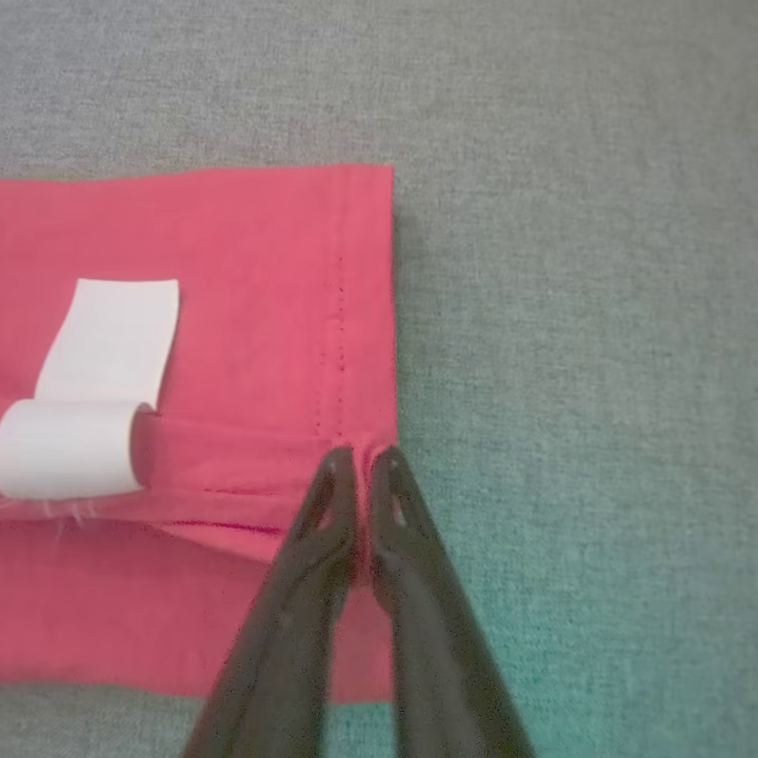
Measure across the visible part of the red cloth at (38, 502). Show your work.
Physical size ≈ 12.7 cm
Endpoints: (38, 182), (38, 679)
Apparent size = 679 - 182 = 497 px
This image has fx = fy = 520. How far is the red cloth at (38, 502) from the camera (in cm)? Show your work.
Distance = focal length * physical size / apparent size = 520 * 12.7 / 497 = 13.3 cm
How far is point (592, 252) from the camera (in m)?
0.15
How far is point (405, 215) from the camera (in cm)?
15.0
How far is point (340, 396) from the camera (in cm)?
11.6
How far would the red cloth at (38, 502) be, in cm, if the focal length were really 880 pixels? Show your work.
Distance = focal length * physical size / apparent size = 880 * 12.7 / 497 = 22.5 cm
